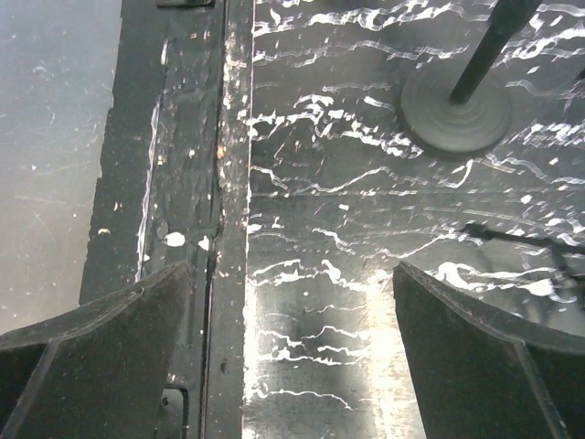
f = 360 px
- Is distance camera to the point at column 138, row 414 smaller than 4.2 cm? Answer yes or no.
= No.
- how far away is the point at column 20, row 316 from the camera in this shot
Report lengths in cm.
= 32.6
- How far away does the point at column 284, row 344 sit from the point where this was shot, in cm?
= 30.4
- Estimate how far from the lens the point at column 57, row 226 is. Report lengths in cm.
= 34.9
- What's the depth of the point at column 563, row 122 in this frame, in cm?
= 34.4
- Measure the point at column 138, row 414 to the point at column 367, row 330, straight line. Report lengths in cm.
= 23.0
